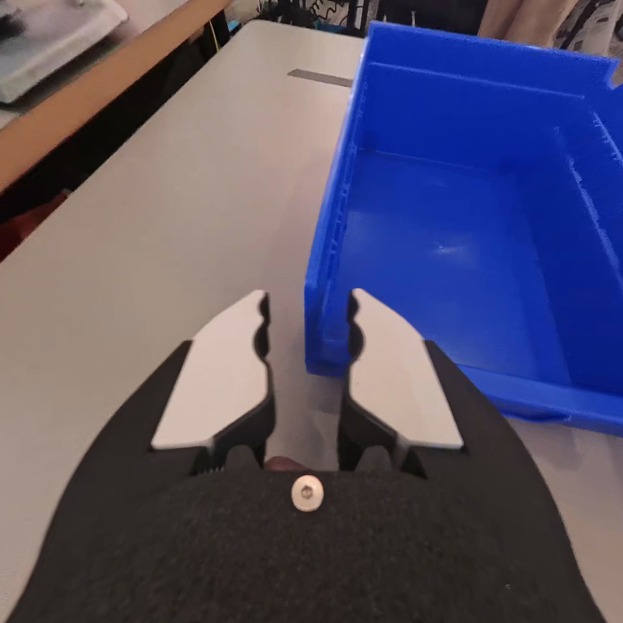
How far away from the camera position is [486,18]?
1.13m

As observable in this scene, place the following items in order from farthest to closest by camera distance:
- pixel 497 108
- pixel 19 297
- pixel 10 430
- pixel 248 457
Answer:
pixel 497 108 > pixel 19 297 > pixel 10 430 > pixel 248 457

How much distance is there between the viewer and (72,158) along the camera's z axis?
0.945 feet

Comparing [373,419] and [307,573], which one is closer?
[307,573]

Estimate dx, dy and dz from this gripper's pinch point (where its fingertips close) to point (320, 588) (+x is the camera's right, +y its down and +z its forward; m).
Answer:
(0.003, 0.050, -0.105)

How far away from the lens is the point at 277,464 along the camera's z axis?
0.16 meters

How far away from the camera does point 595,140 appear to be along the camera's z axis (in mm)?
215

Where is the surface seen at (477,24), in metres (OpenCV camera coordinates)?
(0.741, -1.282, 1.166)

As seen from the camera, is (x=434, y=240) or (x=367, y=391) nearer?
(x=367, y=391)

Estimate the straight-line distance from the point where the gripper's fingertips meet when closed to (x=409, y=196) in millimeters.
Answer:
205

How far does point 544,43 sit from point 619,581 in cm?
178.8

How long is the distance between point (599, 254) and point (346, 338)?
0.20m

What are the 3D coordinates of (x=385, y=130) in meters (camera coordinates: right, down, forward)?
(0.082, -0.201, 0.290)

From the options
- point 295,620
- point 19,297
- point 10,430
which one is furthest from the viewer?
point 19,297

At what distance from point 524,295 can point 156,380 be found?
27.7cm

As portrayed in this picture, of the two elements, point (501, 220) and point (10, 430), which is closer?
point (10, 430)

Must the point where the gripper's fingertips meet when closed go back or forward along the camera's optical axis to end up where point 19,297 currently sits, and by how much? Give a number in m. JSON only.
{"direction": "forward", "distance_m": 0.056}

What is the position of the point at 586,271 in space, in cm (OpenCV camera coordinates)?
(20.9, -3.0, 19.9)

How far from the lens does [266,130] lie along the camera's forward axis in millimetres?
320

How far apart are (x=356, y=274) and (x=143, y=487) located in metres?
0.20

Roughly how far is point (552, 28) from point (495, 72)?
1483 mm

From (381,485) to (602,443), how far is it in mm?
229

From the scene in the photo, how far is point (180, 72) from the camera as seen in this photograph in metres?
0.40

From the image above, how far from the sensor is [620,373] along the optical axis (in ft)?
0.54

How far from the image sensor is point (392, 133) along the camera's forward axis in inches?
11.46

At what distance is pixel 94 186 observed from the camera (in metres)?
0.26

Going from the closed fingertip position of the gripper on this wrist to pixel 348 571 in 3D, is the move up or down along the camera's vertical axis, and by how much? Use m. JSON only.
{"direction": "down", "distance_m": 0.049}
